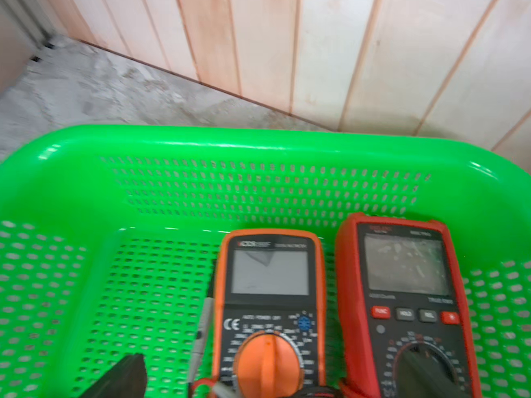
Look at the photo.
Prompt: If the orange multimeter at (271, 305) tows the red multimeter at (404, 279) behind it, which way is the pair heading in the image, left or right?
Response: left

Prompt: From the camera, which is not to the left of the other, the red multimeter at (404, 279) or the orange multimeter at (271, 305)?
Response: the red multimeter

